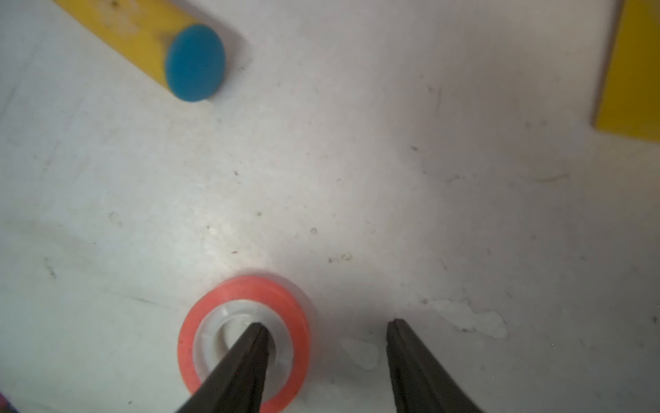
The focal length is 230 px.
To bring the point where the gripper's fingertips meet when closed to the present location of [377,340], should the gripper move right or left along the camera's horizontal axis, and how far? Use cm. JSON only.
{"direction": "right", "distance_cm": 2.1}

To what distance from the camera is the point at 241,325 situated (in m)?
0.096

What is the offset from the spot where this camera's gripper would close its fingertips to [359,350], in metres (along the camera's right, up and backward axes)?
(0.014, -0.008, -0.003)

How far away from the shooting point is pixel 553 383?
0.097 m

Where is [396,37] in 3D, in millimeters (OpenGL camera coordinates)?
(29, 63, -95)

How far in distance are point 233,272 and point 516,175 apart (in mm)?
123

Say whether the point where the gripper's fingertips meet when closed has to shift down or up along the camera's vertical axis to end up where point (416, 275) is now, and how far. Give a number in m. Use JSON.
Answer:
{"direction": "up", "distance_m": 0.022}

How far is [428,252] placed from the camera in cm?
9.6

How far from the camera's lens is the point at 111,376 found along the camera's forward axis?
99mm

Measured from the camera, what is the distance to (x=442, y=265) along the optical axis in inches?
3.79

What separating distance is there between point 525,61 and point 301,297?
0.426ft

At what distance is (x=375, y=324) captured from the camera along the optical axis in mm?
98

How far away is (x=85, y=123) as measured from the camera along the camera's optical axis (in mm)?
96

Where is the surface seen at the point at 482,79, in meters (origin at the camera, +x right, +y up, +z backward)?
(0.064, 0.047, -0.095)

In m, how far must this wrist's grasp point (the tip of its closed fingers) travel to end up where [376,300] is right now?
0.024

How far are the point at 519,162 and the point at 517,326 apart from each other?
64 millimetres

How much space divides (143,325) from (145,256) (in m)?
0.028

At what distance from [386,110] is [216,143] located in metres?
0.071

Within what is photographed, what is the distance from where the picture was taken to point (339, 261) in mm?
97

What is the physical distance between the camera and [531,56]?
9.5cm

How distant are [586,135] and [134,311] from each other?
0.658 feet

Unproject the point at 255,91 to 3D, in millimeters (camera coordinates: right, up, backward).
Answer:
(-29, 42, -95)
